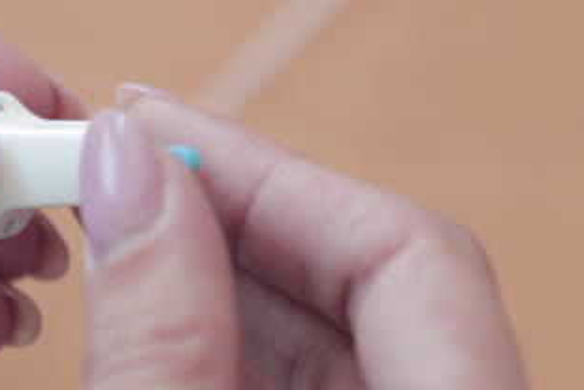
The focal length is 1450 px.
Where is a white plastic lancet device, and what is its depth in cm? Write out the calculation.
Pixel: (12, 162)
Endpoints: (4, 93), (19, 230)
Size in pixels = √((19 − 4)² + (230 − 93)²) = 138 px
Physical size ≈ 1.8 cm
Depth = focal length × physical size / size in pixels = 1450 × 1.8 / 138 = 18.9 cm
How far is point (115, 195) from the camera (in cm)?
16.7
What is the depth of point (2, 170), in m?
0.189
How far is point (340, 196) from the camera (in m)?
0.188
